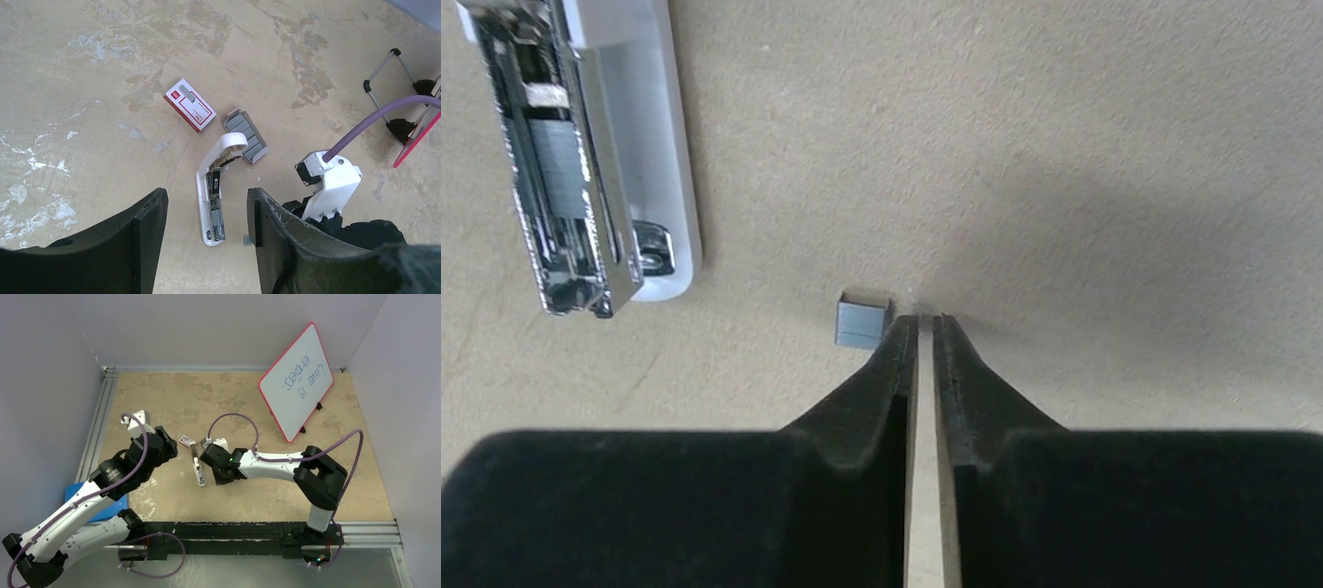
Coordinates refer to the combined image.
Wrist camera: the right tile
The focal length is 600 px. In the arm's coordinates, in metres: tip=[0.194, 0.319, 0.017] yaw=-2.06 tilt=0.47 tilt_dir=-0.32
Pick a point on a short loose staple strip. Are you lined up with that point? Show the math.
Short loose staple strip: at (864, 318)
Going straight down, the gripper lands at: (927, 313)
Error right in the picture: about -0.017 m
Error up in the picture: about -0.001 m
Picture right, in the arm's axes = (cos(yaw), sin(yaw)) = (cos(-2.06), sin(-2.06)) = (-0.470, -0.883)
Picture up, in the arm's axes = (-sin(yaw), cos(yaw)) = (0.883, -0.470)
Move = error right * picture right + error up * picture up = -0.017 * (-0.470, -0.883) + (-0.001) * (0.883, -0.470) = (0.007, 0.015) m
Goal = tip + move = (0.194, 0.319) + (0.007, 0.015) = (0.201, 0.334) m
Distance to move = sqrt(0.007^2 + 0.015^2) = 0.017 m
Lined up (within 0.02 m)? 0.017 < 0.02, so yes
